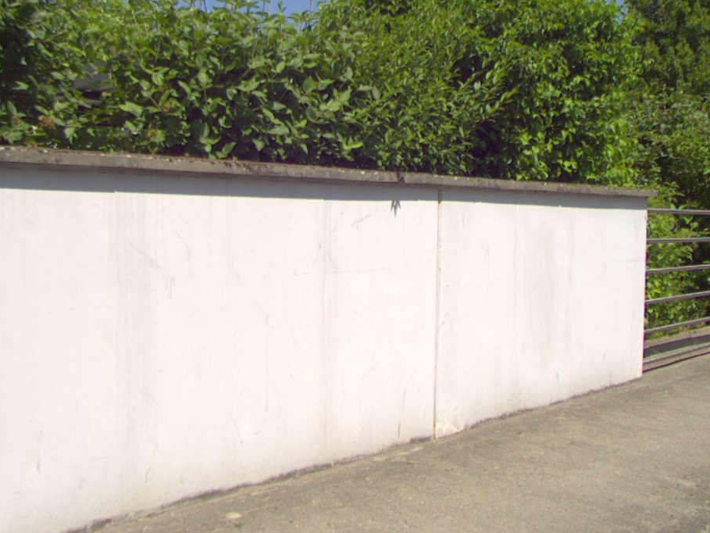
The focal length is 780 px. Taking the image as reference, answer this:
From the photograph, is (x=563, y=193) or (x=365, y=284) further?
(x=563, y=193)

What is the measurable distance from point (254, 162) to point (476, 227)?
1.61 meters

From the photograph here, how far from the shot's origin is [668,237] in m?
7.31

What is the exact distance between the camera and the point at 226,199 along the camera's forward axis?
372 cm

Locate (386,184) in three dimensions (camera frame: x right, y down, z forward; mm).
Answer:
(173, -458, 4462)

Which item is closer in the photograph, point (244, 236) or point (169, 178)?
point (169, 178)

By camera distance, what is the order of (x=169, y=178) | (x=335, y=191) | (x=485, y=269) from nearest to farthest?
(x=169, y=178), (x=335, y=191), (x=485, y=269)

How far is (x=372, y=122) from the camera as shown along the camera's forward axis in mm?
4590

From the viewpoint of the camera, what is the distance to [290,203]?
13.1 feet

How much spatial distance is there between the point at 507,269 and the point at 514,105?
1.45 meters

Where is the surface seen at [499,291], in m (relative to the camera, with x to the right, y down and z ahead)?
(0.95, 0.15, 5.28)

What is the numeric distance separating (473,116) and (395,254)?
1649 mm

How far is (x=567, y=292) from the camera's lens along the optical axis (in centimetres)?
587

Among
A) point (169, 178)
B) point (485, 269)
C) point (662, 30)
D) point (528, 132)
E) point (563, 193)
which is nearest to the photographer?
point (169, 178)

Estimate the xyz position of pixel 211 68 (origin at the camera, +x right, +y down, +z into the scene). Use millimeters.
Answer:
(-752, -994, 3955)

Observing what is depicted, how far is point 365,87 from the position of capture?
4.67 meters

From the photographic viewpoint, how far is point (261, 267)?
3878mm

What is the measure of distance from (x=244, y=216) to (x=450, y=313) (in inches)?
66.0

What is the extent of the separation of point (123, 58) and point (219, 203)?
0.98m

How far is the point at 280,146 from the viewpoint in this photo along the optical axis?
418 cm

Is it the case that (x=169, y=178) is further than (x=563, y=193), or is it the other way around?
(x=563, y=193)

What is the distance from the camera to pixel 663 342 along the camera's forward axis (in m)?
7.67

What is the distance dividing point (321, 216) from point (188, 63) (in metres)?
1.06
